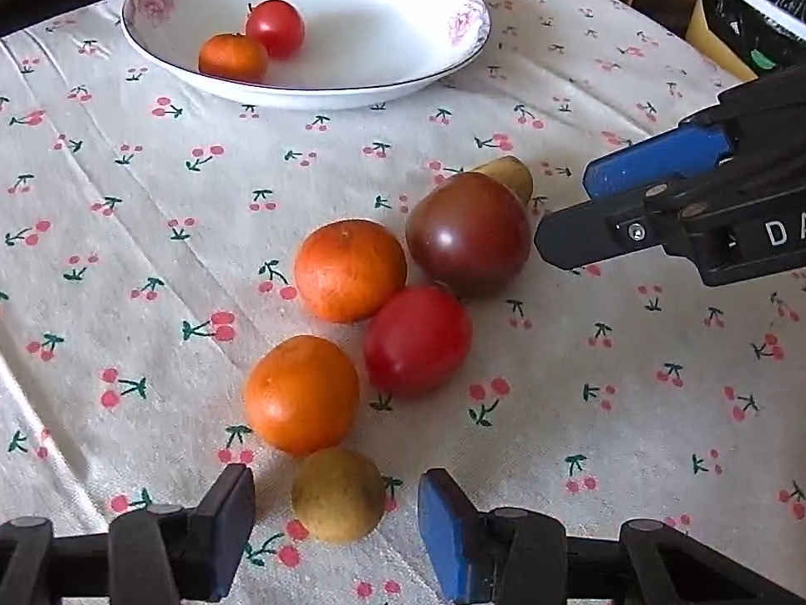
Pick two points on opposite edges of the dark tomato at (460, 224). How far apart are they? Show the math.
Actual size ≈ 3.9 cm
Opposite edges: (429, 194), (514, 278)
Size in the image = √((514 − 429)² + (278 − 194)²) = 120 px
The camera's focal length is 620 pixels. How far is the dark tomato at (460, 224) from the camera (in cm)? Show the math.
Depth = focal length × actual size / size in the image = 620 × 3.9 / 120 = 20.1 cm
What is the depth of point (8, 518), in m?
0.15
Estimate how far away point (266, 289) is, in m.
0.20
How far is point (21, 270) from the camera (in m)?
0.20
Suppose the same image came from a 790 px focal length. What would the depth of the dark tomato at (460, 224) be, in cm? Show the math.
Depth = focal length × actual size / size in the image = 790 × 3.9 / 120 = 25.7 cm
